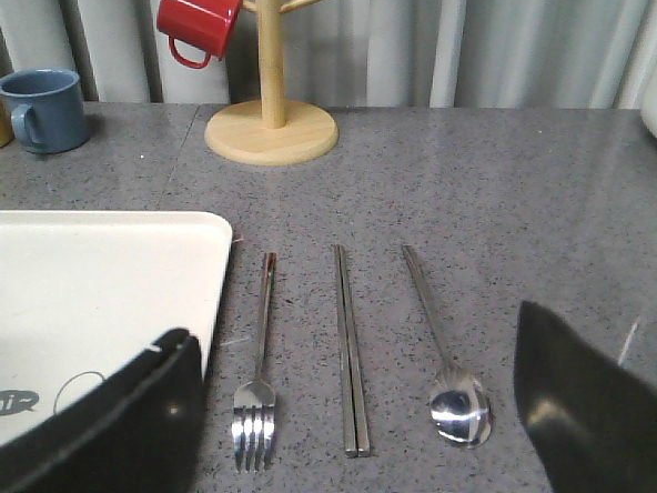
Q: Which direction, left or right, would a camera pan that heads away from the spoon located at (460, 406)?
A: left
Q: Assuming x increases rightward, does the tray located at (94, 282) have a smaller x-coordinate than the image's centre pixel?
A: yes
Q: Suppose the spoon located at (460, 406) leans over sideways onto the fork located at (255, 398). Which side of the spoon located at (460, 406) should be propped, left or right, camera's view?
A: left
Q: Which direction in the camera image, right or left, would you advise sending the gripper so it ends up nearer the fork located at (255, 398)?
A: left
